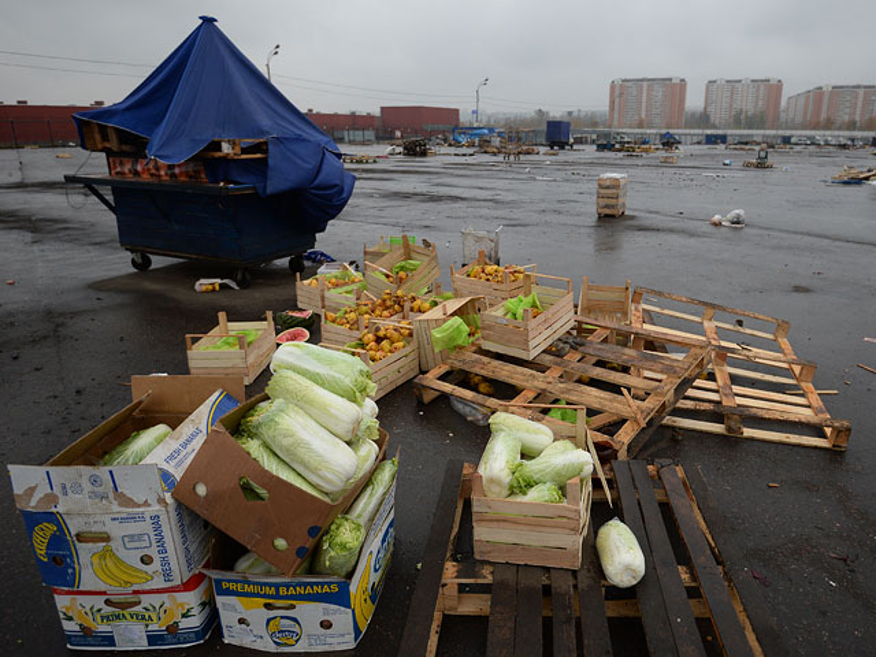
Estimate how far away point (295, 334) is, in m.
6.375
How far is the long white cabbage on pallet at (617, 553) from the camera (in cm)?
277.0
